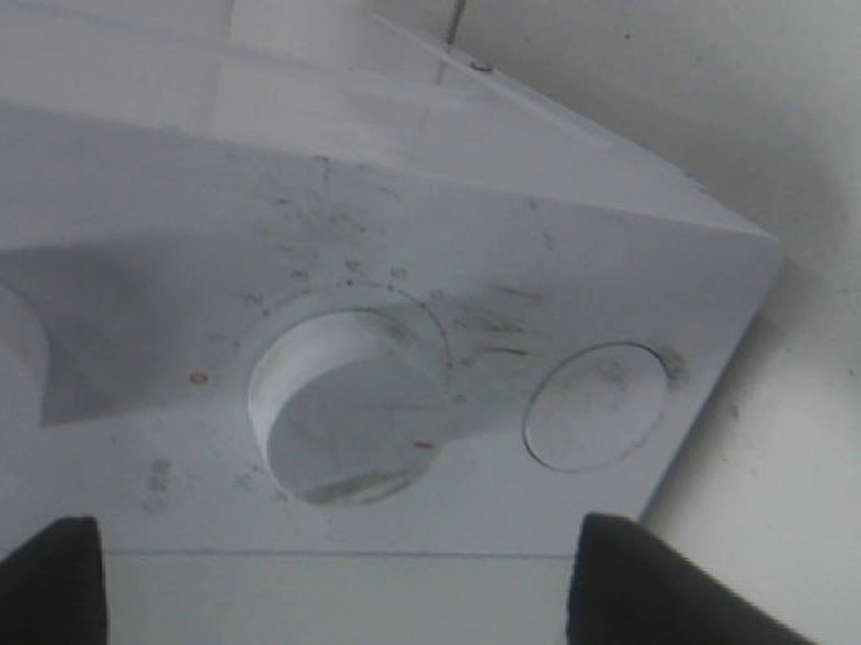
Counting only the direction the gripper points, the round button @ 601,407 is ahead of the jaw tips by 7 cm.
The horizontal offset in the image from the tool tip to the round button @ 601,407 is 6 cm to the right.
